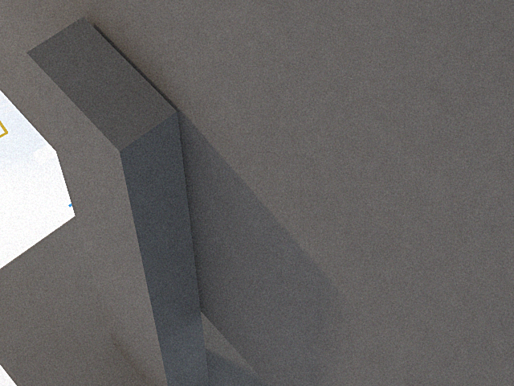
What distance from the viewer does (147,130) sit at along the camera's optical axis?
0.391 meters

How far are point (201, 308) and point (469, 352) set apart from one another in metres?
0.237

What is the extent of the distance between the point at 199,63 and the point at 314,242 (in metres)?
0.068

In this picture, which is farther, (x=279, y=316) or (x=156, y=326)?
(x=156, y=326)

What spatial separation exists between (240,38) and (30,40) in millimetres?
206

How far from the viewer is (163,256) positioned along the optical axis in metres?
0.469

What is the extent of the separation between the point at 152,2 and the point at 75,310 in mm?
330

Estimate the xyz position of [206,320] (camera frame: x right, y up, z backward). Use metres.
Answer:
(-0.029, -0.072, -0.648)

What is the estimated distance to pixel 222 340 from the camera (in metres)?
0.642

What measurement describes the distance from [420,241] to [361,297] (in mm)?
64

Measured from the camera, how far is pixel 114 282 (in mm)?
531

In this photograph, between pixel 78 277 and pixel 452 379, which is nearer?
pixel 452 379

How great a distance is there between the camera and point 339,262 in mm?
361

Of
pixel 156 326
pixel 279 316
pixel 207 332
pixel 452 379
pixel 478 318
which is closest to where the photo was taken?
pixel 478 318

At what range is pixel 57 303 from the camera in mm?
654

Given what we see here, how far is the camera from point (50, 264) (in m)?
0.667

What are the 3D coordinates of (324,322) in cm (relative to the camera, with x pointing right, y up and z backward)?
(2.4, -4.6, -40.8)

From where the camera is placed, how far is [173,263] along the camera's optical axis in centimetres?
48.1

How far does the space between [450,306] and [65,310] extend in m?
0.378

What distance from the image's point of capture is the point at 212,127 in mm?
380

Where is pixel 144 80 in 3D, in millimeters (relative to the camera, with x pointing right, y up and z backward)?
(-40, 40, -401)

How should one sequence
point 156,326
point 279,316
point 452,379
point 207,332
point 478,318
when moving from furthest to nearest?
point 207,332 → point 156,326 → point 279,316 → point 452,379 → point 478,318
